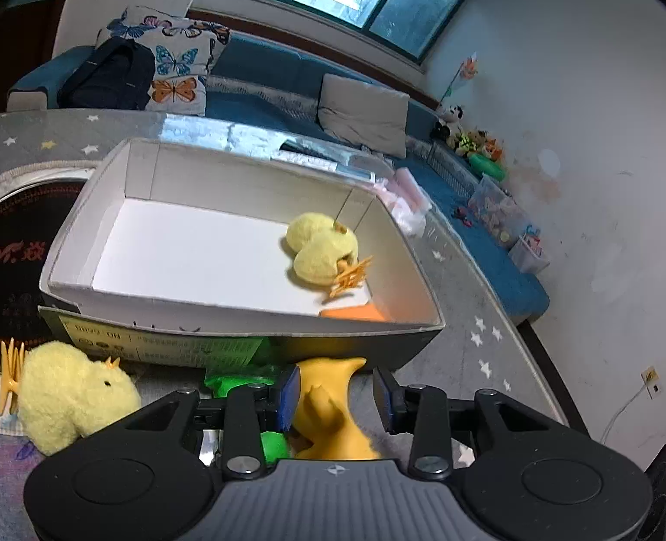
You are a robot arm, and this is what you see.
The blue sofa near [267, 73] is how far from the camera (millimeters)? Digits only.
1526
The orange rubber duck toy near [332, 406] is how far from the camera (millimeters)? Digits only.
173
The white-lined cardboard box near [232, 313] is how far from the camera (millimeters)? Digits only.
163
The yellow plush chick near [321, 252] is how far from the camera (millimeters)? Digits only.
282
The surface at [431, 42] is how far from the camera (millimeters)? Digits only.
2344
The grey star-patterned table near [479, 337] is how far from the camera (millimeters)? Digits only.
386
